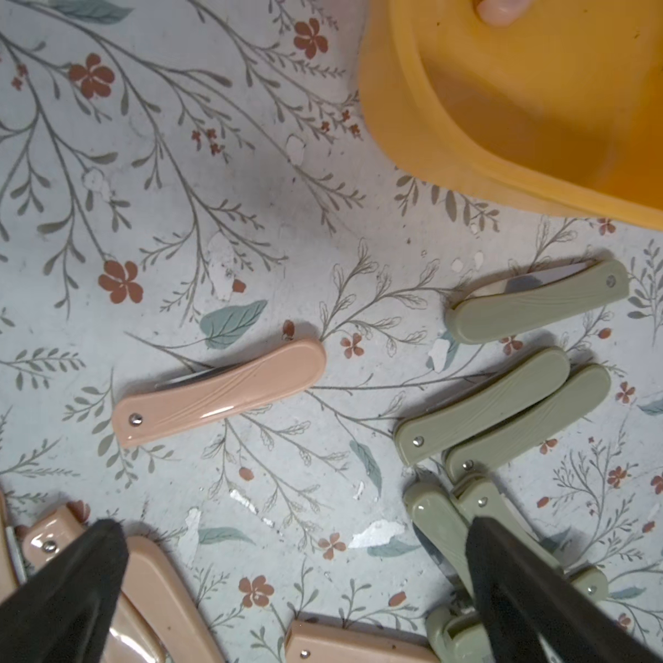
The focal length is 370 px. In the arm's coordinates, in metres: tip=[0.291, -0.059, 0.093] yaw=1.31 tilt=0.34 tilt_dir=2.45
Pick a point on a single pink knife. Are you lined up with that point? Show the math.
Single pink knife: at (219, 389)
Where the gripper would land: (279, 406)
Gap right in the image ≈ -0.027 m
Gap up in the image ≈ 0.012 m
Image right, in the arm's axes = (cos(yaw), sin(yaw)) = (cos(1.31), sin(1.31)) = (0.258, 0.966)
Image up, in the arm's axes = (-sin(yaw), cos(yaw)) = (-0.966, 0.258)
Move = gap right * image right + gap up * image up = -0.027 * (0.258, 0.966) + 0.012 * (-0.966, 0.258) = (-0.019, -0.023) m
Target = tip + move = (0.291, -0.059) + (-0.019, -0.023) = (0.272, -0.082) m
Length of the move = sqrt((-0.019)^2 + (-0.023)^2) = 0.030 m
Lined up (within 0.02 m)? 0.030 >= 0.02, so no
